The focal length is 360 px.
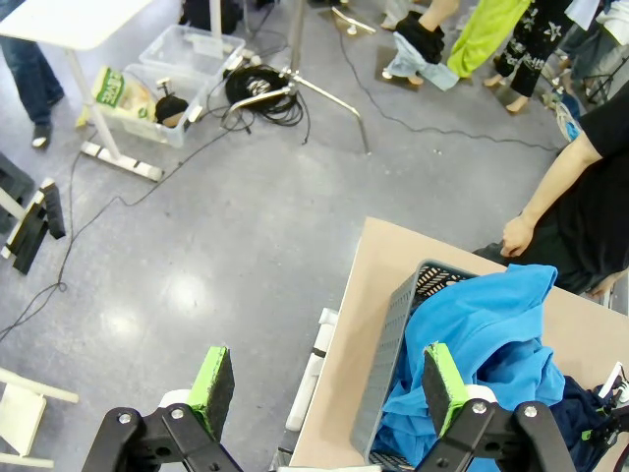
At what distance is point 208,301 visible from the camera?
1380 millimetres

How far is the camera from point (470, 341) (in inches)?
13.39

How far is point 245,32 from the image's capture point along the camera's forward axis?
201.1cm

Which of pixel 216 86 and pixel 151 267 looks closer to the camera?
pixel 151 267

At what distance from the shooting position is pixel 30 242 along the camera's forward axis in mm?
1280

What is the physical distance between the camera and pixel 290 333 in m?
1.378

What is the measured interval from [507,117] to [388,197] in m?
1.198

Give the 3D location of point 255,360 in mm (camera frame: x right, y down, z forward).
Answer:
(-235, 485, 1319)

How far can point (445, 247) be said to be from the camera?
644 mm

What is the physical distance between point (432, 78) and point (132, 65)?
1805 millimetres

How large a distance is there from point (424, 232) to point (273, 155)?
80.5cm

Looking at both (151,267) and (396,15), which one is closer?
(151,267)

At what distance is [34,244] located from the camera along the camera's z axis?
129.3 centimetres

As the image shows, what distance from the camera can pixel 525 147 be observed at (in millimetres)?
2004

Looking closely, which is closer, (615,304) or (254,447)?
(254,447)

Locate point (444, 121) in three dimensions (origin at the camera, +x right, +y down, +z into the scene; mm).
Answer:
(765, -676, 1955)

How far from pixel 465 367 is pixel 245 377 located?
113.4 cm

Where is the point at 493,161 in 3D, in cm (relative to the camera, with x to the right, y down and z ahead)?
(104.8, -43.4, 189.4)

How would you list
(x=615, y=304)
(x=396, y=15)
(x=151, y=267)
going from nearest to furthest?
(x=151, y=267)
(x=615, y=304)
(x=396, y=15)

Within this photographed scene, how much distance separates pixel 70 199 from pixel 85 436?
109.7 centimetres

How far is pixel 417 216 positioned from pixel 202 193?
1007 mm

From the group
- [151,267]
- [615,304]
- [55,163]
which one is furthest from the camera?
[615,304]

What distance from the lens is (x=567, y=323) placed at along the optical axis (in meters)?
0.625
